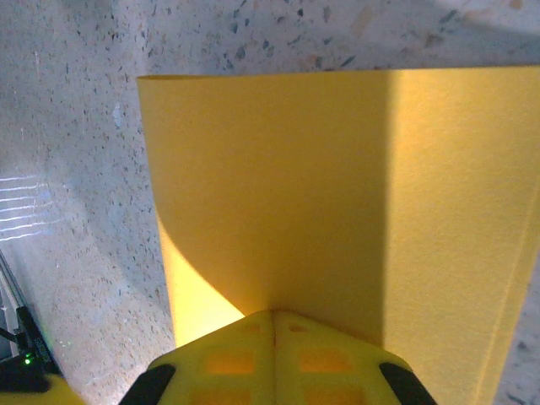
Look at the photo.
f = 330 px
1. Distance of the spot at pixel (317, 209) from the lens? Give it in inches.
Approximately 2.9 in.
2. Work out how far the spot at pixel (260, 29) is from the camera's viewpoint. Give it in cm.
Approximately 8.1 cm.
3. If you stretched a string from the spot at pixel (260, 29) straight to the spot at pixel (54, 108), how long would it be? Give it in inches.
Approximately 7.3 in.
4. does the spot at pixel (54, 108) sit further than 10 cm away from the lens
Yep.
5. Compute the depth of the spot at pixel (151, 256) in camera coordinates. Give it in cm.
Approximately 14.5 cm.
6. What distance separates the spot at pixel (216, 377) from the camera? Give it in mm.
Approximately 59 mm.
